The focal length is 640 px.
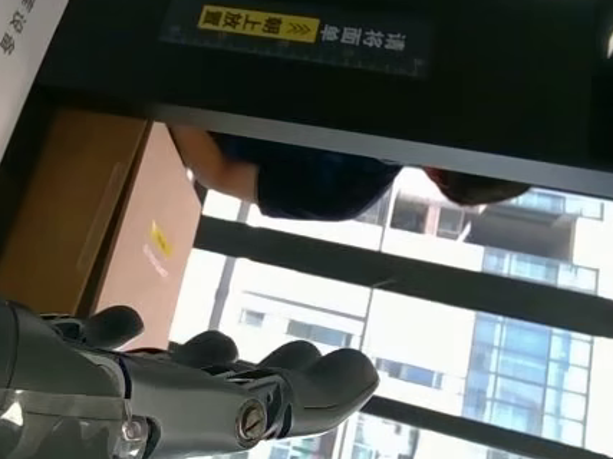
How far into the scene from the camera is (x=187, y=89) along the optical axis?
460 millimetres

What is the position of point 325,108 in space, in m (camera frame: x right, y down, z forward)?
(0.012, -0.084, 0.447)

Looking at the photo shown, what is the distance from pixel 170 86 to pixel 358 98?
0.14 meters

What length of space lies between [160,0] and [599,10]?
30.9 centimetres

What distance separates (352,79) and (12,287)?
30.0cm

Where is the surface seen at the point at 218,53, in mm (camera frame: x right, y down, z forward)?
(-65, -131, 467)

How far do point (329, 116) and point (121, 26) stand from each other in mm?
183

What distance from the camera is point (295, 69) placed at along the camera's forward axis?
45.9 centimetres

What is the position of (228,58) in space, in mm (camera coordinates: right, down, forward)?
(-57, -127, 465)

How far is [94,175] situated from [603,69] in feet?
1.20

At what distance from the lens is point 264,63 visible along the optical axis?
1.517ft

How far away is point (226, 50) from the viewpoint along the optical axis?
467mm

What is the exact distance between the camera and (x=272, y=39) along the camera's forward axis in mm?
468

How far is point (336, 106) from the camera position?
1.467ft

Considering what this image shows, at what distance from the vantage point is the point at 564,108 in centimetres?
42.6

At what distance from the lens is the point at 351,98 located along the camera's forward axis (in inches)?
17.63

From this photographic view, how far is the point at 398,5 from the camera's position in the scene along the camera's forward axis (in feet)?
1.53
